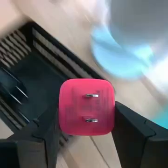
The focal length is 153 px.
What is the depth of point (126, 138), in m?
0.074
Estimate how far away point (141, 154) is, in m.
0.062
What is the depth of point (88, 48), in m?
0.261
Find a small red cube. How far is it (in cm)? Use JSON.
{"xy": [86, 107], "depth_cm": 9.0}
